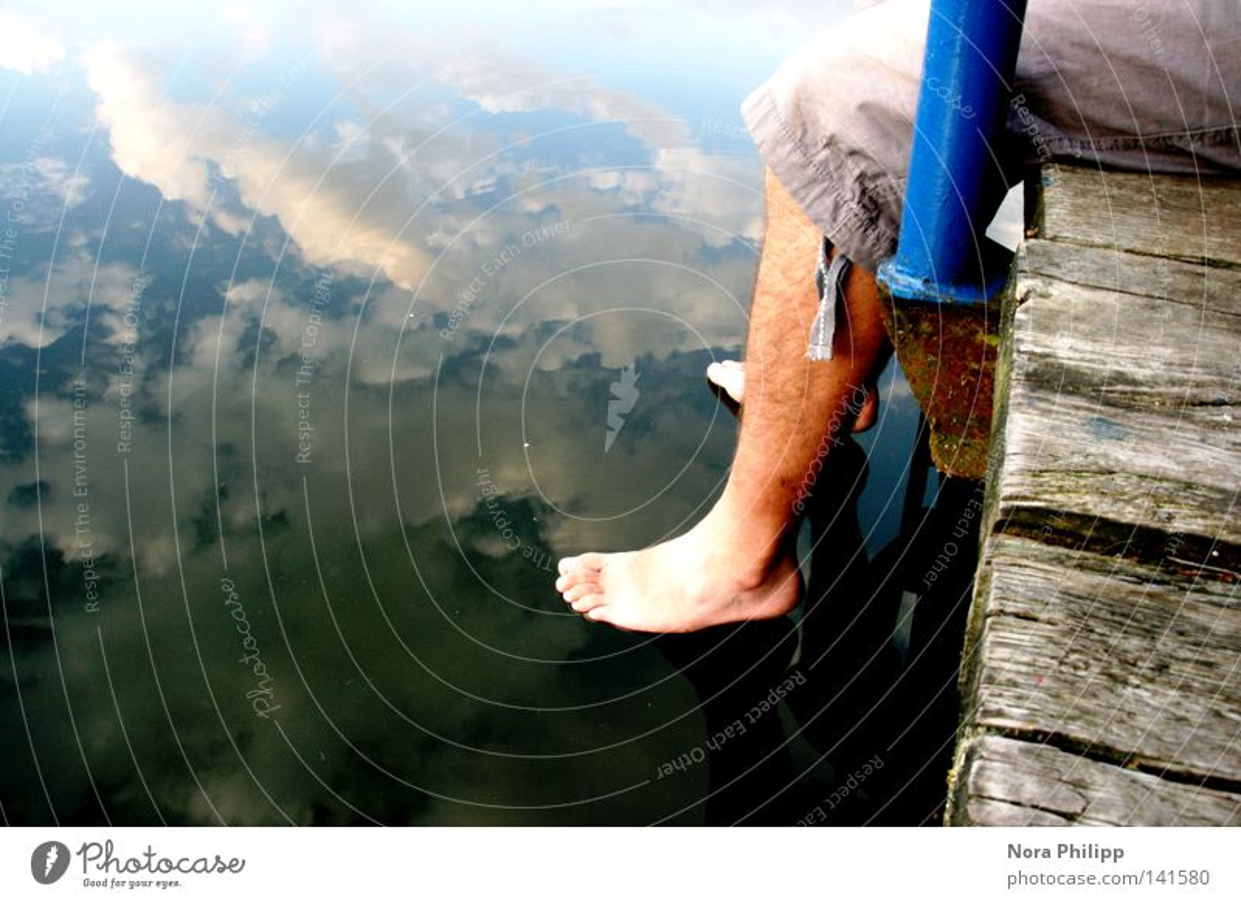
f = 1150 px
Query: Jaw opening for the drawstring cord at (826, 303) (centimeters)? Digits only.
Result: 1.6
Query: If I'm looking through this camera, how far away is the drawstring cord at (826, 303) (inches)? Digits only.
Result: 42.7
